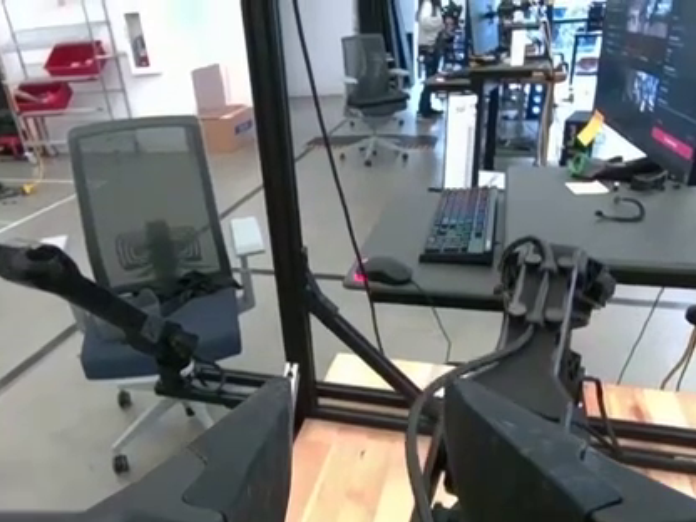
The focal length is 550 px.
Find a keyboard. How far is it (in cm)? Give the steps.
Location: (459, 243)
Edge pixels: (432, 222), (494, 228)
Size in the image = √((494 − 432)² + (228 − 222)²) = 62 px
True size ≈ 14.5 cm
Distance from the camera = focal length × true size / size in the image = 550 × 14.5 / 62 = 128.6 cm
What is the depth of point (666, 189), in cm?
126.2
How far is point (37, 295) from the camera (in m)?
3.219
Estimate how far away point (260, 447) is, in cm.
7.4
